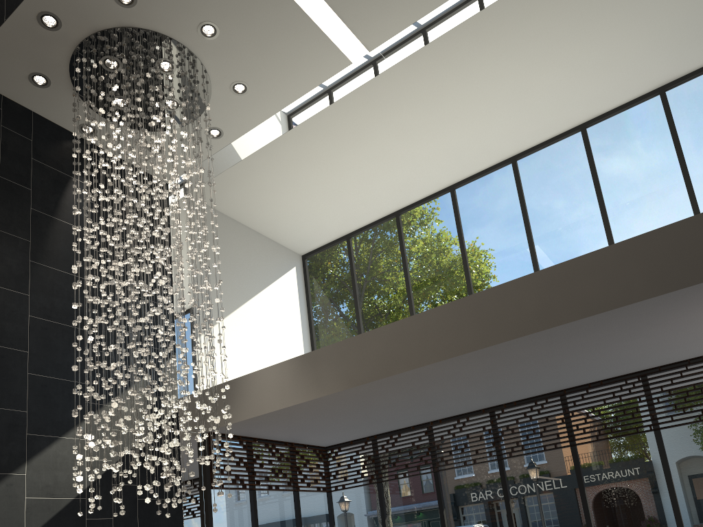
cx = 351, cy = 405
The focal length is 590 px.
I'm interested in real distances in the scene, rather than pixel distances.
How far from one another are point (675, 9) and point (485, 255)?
304 centimetres

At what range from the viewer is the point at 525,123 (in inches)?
276

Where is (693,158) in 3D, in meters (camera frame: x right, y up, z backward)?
(3.69, 2.67, -6.39)

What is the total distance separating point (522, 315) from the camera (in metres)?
4.82

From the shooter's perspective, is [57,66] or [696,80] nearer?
[57,66]

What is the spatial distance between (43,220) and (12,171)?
498 millimetres

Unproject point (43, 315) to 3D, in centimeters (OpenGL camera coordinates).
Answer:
(-289, 84, -555)

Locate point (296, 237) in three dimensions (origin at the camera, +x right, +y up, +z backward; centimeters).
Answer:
(-83, 253, -890)

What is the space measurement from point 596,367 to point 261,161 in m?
4.53

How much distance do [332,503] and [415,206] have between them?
4.37 m

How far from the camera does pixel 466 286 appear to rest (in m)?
7.73

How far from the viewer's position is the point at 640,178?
6678 mm

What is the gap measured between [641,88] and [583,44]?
3.80ft

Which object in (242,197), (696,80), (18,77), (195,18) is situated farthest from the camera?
(242,197)

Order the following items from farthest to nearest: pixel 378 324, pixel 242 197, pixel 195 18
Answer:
pixel 378 324 → pixel 242 197 → pixel 195 18

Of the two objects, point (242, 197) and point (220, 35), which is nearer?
point (220, 35)

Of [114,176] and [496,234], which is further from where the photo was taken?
[496,234]

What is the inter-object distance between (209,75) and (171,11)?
0.74m

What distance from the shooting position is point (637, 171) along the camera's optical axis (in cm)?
670

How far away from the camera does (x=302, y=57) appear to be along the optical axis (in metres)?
5.72

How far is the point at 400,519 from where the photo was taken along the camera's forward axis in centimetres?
782

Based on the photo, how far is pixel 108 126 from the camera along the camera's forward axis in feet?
20.6

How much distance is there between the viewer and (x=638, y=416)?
636 cm
